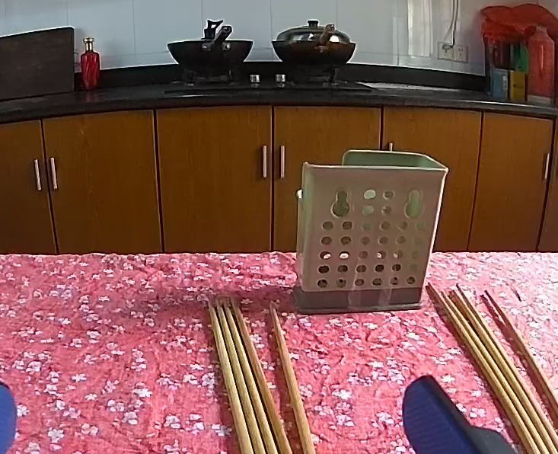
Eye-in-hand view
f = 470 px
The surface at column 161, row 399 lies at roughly 0.316m from the camera.
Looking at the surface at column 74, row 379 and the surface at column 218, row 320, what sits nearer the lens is the surface at column 74, row 379.
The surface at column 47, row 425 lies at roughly 0.274m from the camera.
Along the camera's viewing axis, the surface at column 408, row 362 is 0.374m out.
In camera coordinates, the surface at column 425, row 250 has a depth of 0.441m.
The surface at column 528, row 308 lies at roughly 0.466m from the camera.
